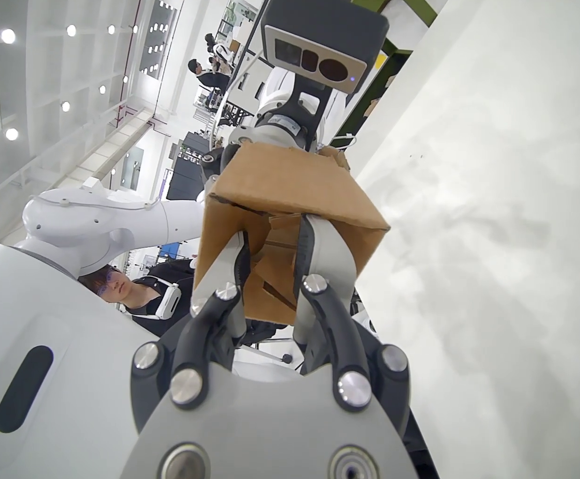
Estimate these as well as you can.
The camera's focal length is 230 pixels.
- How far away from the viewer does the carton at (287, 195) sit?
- about 0.105 m
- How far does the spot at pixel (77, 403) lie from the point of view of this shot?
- about 0.185 m
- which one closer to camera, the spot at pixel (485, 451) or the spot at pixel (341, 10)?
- the spot at pixel (341, 10)
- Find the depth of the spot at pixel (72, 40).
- about 3.360 m
